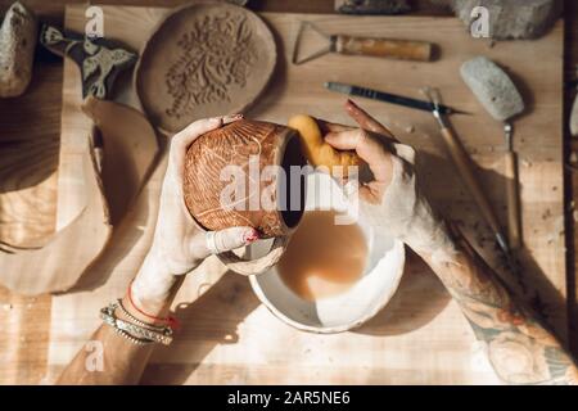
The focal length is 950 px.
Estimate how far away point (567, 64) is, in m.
1.03
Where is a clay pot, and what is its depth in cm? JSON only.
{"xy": [247, 184], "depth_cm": 77.9}
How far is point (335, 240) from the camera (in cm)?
100.5
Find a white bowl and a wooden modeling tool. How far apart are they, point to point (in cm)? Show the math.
White bowl: at (348, 299), depth ~ 98.6 cm
Wooden modeling tool: at (356, 46), depth ~ 101.0 cm
Gap across the image ~ 26.6 cm
Depth gap = 101.0 - 98.6 = 2.4 cm
Straight-line distance = sqrt(gap across the image**2 + depth gap**2) = sqrt(26.6**2 + 2.4**2) = 26.7 cm
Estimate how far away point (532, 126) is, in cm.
100.9
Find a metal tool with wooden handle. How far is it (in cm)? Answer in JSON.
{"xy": [466, 170], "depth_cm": 98.9}
